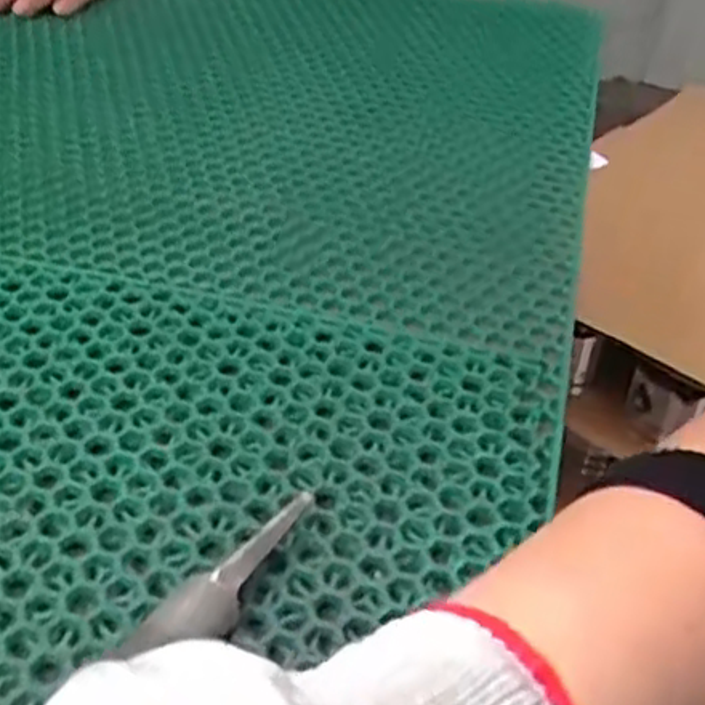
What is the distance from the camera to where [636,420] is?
0.94 metres

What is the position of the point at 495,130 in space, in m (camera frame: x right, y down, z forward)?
(0.082, -0.127, 0.555)

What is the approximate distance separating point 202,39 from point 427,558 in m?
0.40

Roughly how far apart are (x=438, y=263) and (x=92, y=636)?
9.06 inches

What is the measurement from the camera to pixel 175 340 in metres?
0.39

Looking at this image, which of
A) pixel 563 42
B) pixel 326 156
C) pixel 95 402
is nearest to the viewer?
pixel 95 402

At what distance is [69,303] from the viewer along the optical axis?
0.40 metres

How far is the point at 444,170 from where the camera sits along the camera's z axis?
514 millimetres

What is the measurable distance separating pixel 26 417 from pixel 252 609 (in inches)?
4.50

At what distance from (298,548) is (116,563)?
5.8 cm

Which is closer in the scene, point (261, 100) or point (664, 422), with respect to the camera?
point (261, 100)

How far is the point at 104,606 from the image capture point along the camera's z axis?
0.30 meters

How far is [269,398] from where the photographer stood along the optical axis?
37.0cm

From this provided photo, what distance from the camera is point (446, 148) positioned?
0.54m

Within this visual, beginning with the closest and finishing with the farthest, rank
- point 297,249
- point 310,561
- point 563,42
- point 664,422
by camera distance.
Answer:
point 310,561 < point 297,249 < point 563,42 < point 664,422

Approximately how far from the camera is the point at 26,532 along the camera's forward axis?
12.41 inches

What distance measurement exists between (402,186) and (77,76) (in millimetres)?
208

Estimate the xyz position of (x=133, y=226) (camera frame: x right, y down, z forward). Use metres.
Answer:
(-0.102, -0.059, 0.451)

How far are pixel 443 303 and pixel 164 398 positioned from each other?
13.3cm

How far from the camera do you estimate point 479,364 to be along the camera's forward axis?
1.289ft

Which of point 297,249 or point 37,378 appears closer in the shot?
point 37,378

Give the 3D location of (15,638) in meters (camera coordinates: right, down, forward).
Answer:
(-0.099, 0.084, 0.289)

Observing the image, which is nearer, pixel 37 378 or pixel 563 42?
pixel 37 378
